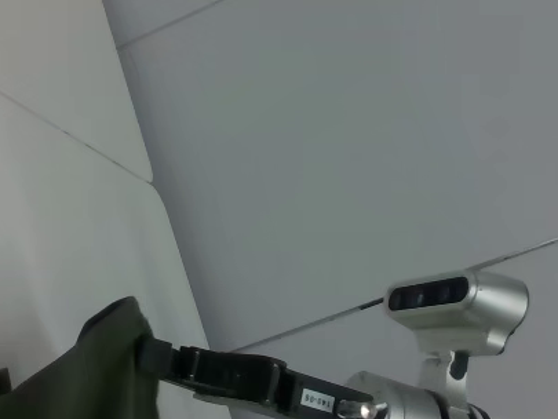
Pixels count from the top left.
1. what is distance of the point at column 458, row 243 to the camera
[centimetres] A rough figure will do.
The point at column 458, row 243 sits about 86 cm away.
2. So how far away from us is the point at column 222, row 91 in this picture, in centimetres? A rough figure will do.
Approximately 94 cm.
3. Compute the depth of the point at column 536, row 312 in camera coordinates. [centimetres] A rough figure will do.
It's about 84 cm away.
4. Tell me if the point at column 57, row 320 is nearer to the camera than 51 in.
Yes
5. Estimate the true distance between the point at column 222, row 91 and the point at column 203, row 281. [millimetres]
About 213 mm, straight-line.
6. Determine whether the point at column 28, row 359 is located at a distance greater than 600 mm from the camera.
No
